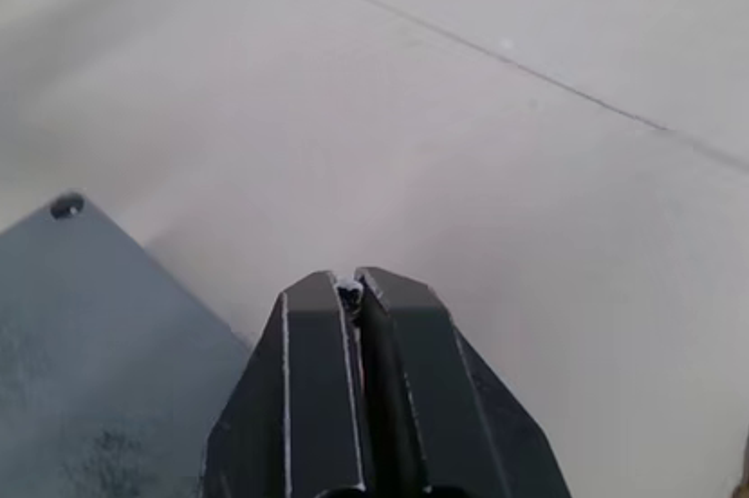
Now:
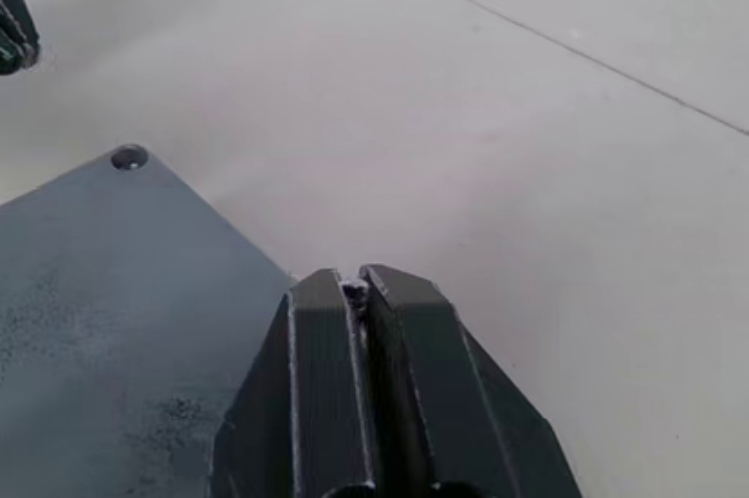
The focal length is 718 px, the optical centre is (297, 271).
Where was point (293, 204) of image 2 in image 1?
[235, 223]
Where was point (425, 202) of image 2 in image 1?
[360, 214]
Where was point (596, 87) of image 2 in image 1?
[524, 93]
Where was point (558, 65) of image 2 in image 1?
[489, 74]
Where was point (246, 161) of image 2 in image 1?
[190, 183]
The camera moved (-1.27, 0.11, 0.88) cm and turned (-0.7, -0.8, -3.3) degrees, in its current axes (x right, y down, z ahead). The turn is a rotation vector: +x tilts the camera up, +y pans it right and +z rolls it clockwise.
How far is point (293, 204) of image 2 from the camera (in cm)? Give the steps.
Same point in image 1: (235, 223)
Lens distortion: small
With the camera's turn undone = (235, 223) rotated by (0.7, 0.8, 3.3) degrees = (248, 211)
Disparity in x = 248 − 293 = -45 px
Pixels from centre = 248 − 297 = -49 px
Depth = (focal length × move right − pixels from centre × move ahead) / disparity = (718 × (-1.27) − (-49) × 0.88) / (-45) = (-911.86 − (-43.12)) / (-45) = -868.74 / (-45) = 19.3 cm
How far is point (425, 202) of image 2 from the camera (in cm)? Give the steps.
Same point in image 1: (360, 214)
Lens distortion: small
With the camera's turn undone = (360, 214) rotated by (0.7, 0.8, 3.3) degrees = (374, 209)
Disparity in x = 374 − 425 = -51 px
Pixels from centre = 374 − 297 = 77 px
Depth = (focal length × move right − pixels from centre × move ahead) / disparity = (718 × (-1.27) − 77 × 0.88) / (-51) = (-911.86 − 67.76) / (-51) = -979.62 / (-51) = 19.2 cm
